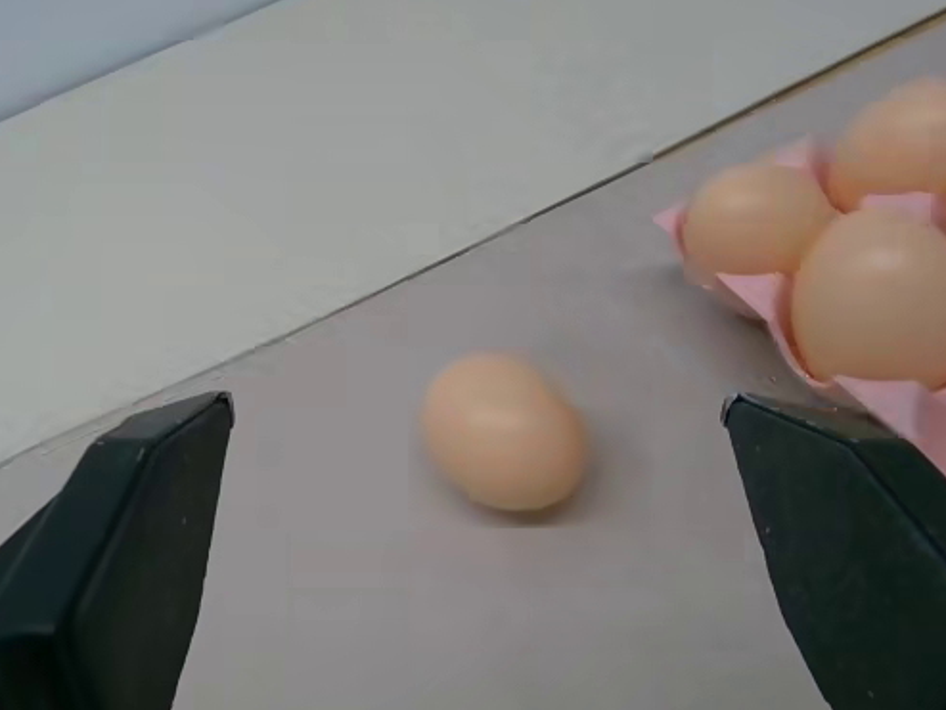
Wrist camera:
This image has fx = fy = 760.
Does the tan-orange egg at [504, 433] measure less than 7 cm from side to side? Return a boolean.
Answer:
true
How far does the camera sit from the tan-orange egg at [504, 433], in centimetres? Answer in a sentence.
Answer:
Measured from the camera, the tan-orange egg at [504, 433] is 17.7 cm away.
